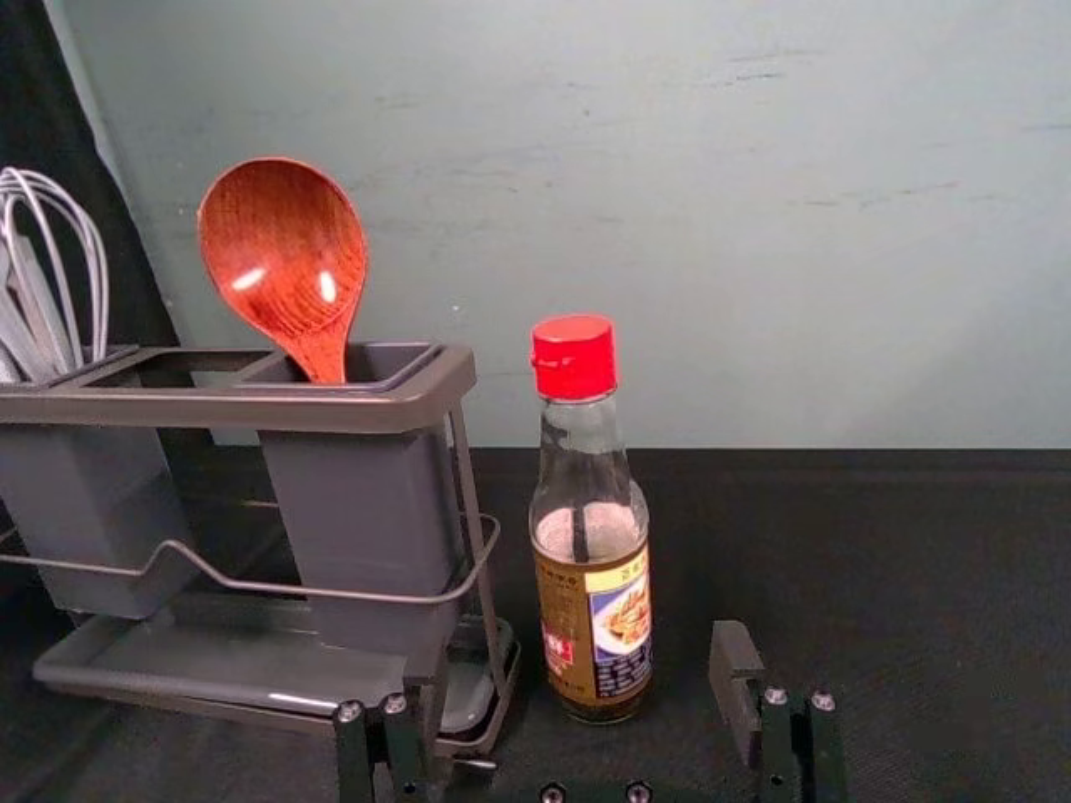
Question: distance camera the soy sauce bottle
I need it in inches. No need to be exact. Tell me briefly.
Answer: 10 inches or so.

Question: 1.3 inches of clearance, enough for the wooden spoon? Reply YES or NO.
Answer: NO

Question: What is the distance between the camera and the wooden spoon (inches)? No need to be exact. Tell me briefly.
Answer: 10 inches or so.

